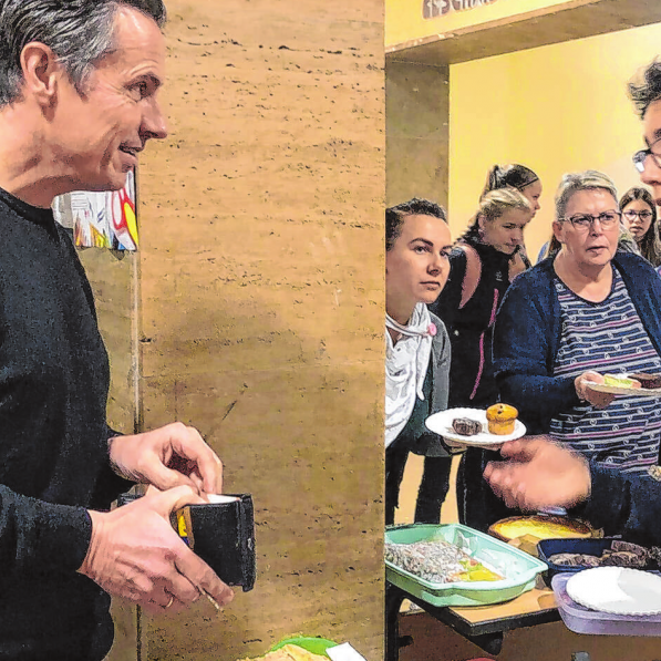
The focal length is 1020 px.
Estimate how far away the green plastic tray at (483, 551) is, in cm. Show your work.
Opposite edges: (386, 564), (546, 565)
Physical size ≈ 38.5 cm
Size in pixels = √((546 − 386)² + (565 − 564)²) = 160 px
Depth = focal length × physical size / size in pixels = 1020 × 38.5 / 160 = 245.4 cm
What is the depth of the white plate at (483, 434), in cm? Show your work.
Opposite edges: (425, 425), (525, 431)
Physical size ≈ 31.1 cm
Size in pixels = √((525 − 425)² + (431 − 425)²) = 100 px
Depth = focal length × physical size / size in pixels = 1020 × 31.1 / 100 = 317.2 cm
